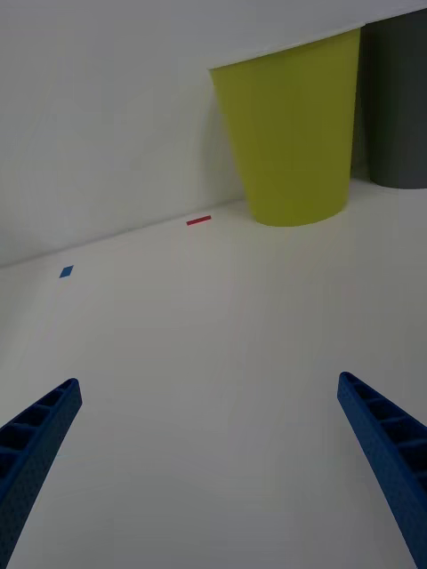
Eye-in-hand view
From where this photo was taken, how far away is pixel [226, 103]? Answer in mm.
452 mm
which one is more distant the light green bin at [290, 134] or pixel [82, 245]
pixel [82, 245]
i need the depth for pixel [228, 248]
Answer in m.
0.520 m
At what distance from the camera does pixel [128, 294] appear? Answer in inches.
18.8 in
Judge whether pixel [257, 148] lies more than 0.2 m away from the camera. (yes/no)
yes
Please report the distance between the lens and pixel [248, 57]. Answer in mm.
399 mm
